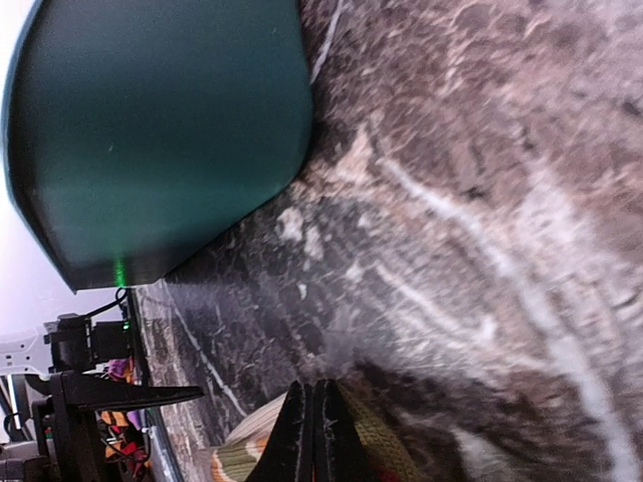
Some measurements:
does the camera sit more than 40 mm from the spot at pixel (408,89)

Yes

Out of the spot at pixel (96,258) and the spot at pixel (364,231), which one is the farther away?

The spot at pixel (96,258)

depth from camera for the spot at pixel (377,57)

83 mm

What's the camera's distance to the spot at pixel (43,178)?

61 mm

distance from camera to the spot at pixel (285,252)?

119 mm

What's the depth of the spot at pixel (457,153) in this frame?

65 mm

How long would a straight line from the spot at pixel (285,252) to the spot at pixel (96,258) be?

97 mm

Find the distance between the spot at pixel (457,153) and the spot at pixel (377,57).

38 mm

